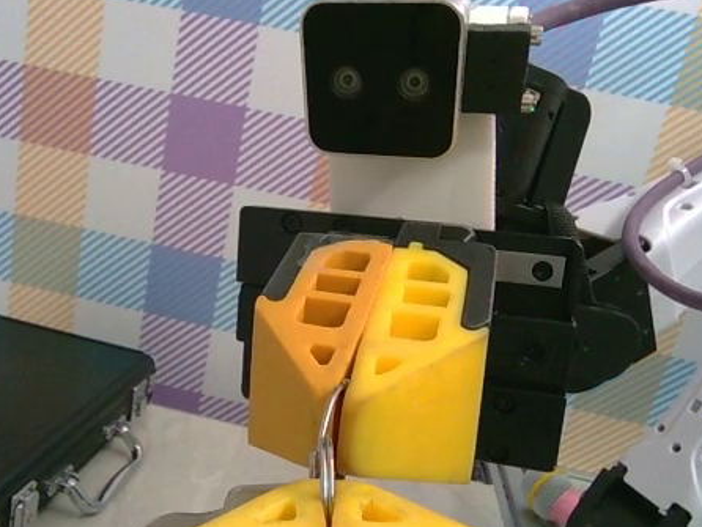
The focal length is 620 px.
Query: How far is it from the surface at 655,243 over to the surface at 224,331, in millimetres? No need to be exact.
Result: ~536mm
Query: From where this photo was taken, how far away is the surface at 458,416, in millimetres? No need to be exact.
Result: 122mm or so.
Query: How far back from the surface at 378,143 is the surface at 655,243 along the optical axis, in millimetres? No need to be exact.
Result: 149mm more distance.
